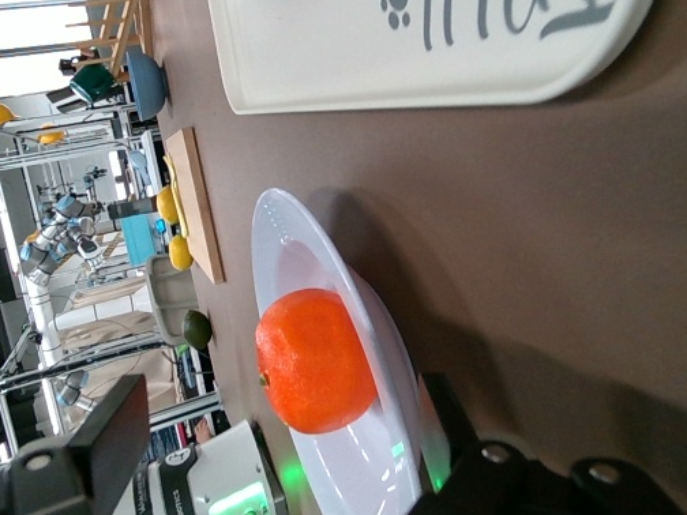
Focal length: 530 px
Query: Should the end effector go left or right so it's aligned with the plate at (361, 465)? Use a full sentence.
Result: Relative to the gripper, the plate at (361, 465) is on the right.
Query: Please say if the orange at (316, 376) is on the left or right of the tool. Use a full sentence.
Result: In this image, the orange at (316, 376) sits on the gripper's right.
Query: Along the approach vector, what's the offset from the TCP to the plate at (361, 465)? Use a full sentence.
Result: The forward distance from the fingertips along the tool axis to the plate at (361, 465) is 12.9 centimeters.
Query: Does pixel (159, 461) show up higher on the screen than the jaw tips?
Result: No.
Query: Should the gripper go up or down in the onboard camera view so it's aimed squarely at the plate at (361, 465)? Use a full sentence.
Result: To point right at the plate at (361, 465), the image-frame shift for the gripper is down.
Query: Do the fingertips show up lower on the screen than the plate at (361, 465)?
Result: No.
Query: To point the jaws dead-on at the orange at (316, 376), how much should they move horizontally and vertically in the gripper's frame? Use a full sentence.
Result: It's 1.1 centimeters right and 3.6 centimeters down in the gripper's frame.
